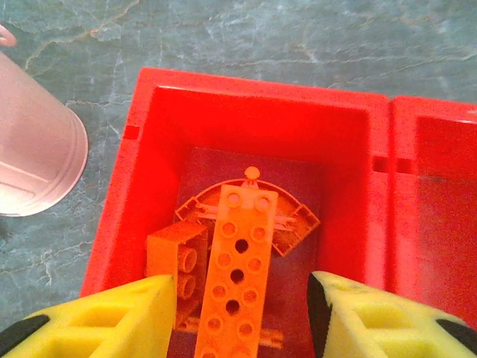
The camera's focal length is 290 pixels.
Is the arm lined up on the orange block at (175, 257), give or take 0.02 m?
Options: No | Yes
No
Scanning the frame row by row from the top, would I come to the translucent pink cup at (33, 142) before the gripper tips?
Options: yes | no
yes
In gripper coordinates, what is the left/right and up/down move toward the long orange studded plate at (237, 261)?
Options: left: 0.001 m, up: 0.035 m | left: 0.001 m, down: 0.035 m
left: 0.001 m, down: 0.035 m
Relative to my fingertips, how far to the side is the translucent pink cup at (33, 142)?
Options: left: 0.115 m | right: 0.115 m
left: 0.115 m
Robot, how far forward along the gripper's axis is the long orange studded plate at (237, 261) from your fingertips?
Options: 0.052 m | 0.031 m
0.052 m
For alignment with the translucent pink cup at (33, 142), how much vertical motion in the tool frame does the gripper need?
Up: 0.020 m.
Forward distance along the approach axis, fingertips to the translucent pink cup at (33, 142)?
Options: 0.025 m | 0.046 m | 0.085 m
0.085 m
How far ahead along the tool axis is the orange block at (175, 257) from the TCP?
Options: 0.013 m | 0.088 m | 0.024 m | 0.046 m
0.046 m
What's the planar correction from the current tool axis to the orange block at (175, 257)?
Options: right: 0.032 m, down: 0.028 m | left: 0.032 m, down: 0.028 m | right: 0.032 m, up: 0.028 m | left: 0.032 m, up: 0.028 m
left: 0.032 m, down: 0.028 m
